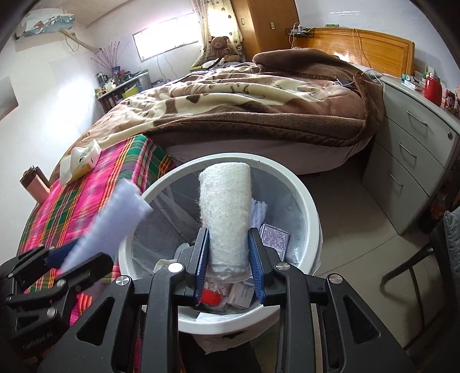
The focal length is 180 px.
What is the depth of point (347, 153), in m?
0.517
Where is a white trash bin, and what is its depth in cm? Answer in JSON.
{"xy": [173, 224], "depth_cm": 28.4}
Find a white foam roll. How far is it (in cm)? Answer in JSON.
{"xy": [224, 183], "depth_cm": 14.0}
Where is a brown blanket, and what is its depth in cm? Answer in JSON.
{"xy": [288, 96], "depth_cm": 52.9}
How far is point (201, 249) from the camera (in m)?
0.095
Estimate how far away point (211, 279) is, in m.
0.099
